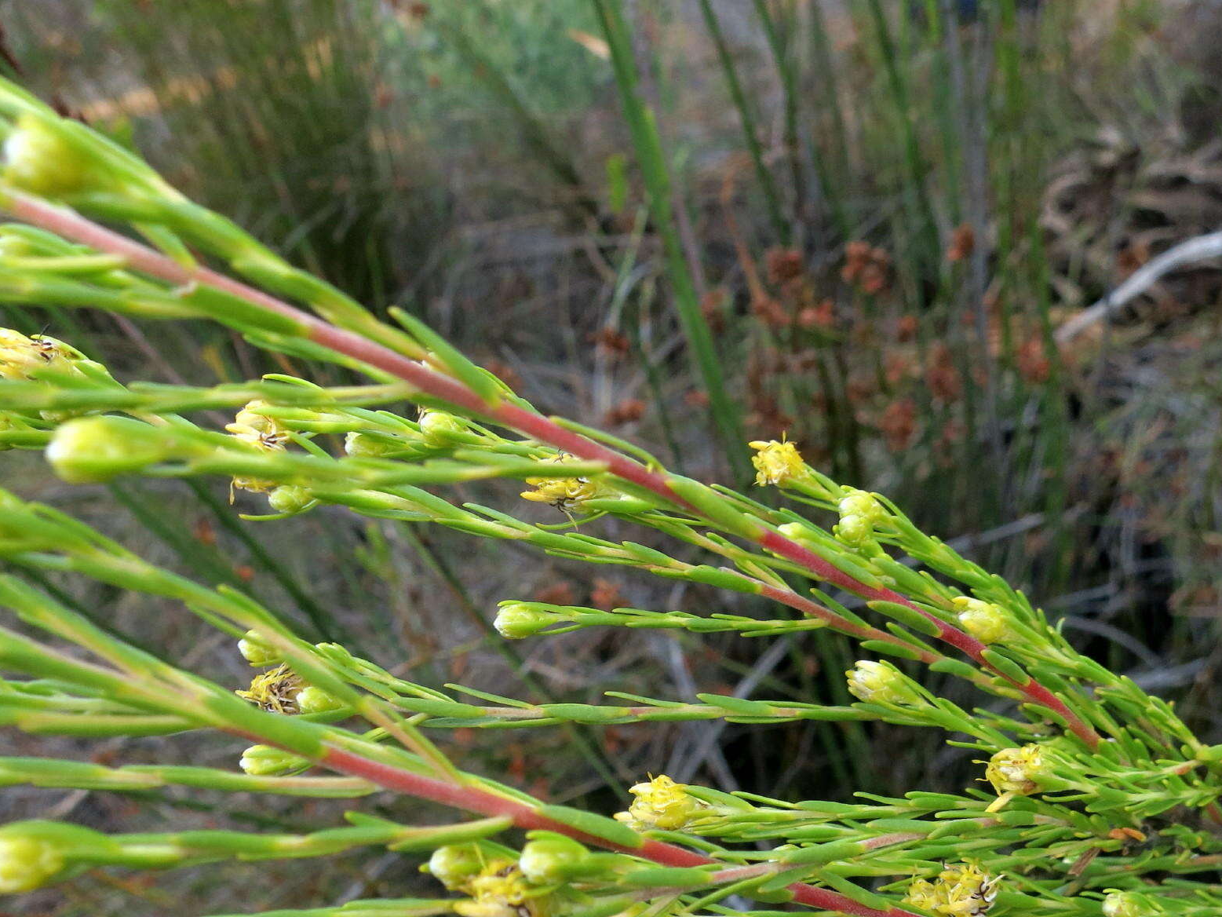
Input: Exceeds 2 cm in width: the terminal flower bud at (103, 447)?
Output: nope
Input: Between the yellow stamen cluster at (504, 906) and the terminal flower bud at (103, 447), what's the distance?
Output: about 6.9 cm
